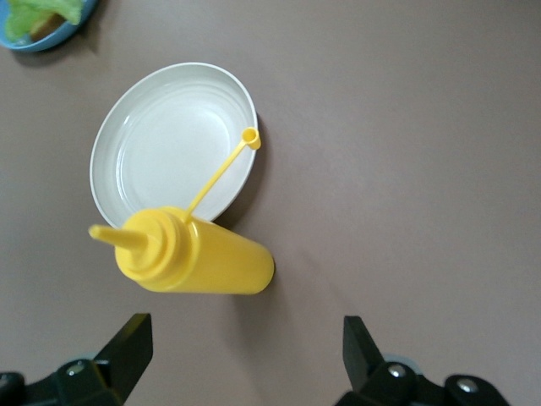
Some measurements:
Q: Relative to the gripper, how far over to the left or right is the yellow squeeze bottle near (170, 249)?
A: 39 mm left.
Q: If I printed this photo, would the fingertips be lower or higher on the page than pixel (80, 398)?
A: Higher.
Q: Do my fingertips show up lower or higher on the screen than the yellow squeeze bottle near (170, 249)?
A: Lower.
